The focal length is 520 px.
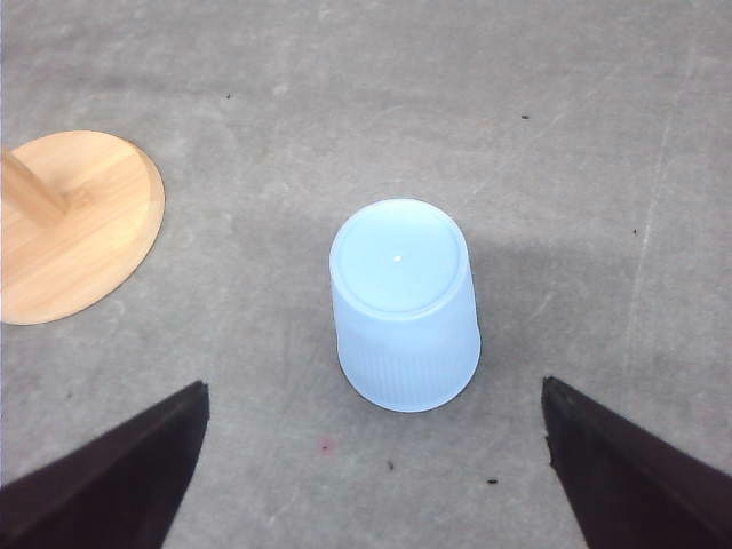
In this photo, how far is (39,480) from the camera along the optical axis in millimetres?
80

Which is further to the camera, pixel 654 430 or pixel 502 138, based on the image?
pixel 502 138

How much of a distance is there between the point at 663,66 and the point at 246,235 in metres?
0.324

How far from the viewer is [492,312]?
1.016 ft

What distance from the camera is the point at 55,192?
35.3 centimetres

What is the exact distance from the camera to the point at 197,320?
0.324 meters

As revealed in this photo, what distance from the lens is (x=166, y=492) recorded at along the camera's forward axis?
103 mm

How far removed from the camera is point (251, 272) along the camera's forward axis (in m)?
0.335

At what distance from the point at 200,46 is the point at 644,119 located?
349 millimetres

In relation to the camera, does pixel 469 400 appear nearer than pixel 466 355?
No

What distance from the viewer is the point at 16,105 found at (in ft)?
1.382

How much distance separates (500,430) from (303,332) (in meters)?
0.126

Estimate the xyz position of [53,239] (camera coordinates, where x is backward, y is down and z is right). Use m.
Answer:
(-0.345, -0.022, -0.214)

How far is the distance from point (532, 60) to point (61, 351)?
1.260 ft

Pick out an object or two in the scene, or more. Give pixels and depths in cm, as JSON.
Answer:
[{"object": "upturned cup", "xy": [403, 302], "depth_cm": 20.2}]

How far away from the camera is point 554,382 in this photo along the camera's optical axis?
0.121m

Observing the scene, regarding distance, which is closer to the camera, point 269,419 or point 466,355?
point 466,355

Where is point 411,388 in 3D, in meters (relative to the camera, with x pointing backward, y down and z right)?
(-0.259, 0.058, 0.018)
